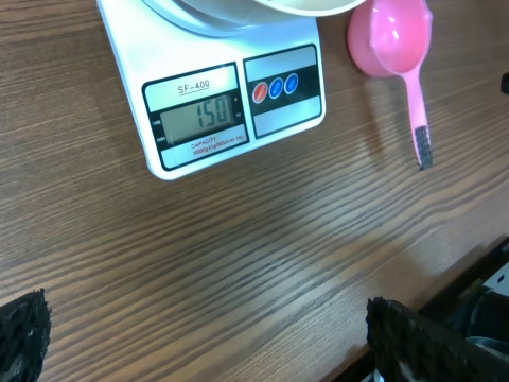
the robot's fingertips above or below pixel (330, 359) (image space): above
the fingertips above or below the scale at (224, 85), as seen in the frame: below
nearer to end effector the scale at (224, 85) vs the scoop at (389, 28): scale
